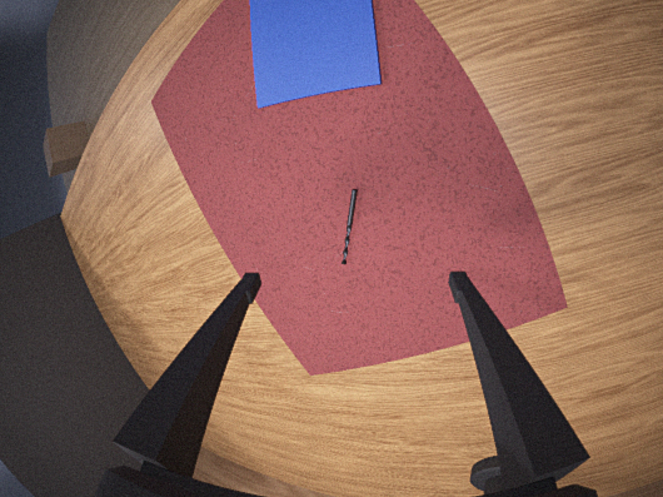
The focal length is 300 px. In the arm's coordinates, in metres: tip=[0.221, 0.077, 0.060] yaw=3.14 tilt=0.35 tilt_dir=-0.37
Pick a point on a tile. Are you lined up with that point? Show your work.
Tile: pixel (315, 34)
Spot straight below the gripper: (388, 234)
Offset right in the picture ≈ -0.050 m
Offset up in the picture ≈ 0.149 m
Picture right, in the arm's axes = (cos(yaw), sin(yaw)) = (cos(3.14), sin(3.14)) = (-1.000, 0.002)
Picture up, in the arm's axes = (-sin(yaw), cos(yaw)) = (-0.002, -1.000)
Move = offset right × picture right + offset up × picture up = -0.050 × (-1.000, 0.002) + 0.149 × (-0.002, -1.000) = (0.050, -0.149) m
New position = tip + move = (0.221, 0.077) + (0.050, -0.149) = (0.271, -0.072) m
Distance to move = √(0.050² + (-0.149)²) = 0.157 m
Lined up (within 0.02 m)? 0.157 ≥ 0.02, so no
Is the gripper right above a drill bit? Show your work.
Drill bit: pixel (349, 223)
Spot straight below the gripper: (388, 234)
Offset right in the picture ≈ -0.028 m
Offset up in the picture ≈ 0.008 m
Picture right, in the arm's axes = (cos(yaw), sin(yaw)) = (cos(3.14), sin(3.14)) = (-1.000, 0.002)
Picture up, in the arm's axes = (-sin(yaw), cos(yaw)) = (-0.002, -1.000)
Move = offset right × picture right + offset up × picture up = -0.028 × (-1.000, 0.002) + 0.008 × (-0.002, -1.000) = (0.028, -0.008) m
New position = tip + move = (0.221, 0.077) + (0.028, -0.008) = (0.249, 0.069) m
Distance to move = √(0.028² + (-0.008)²) = 0.029 m
Lined up (within 0.02 m)? 0.029 ≥ 0.02, so no
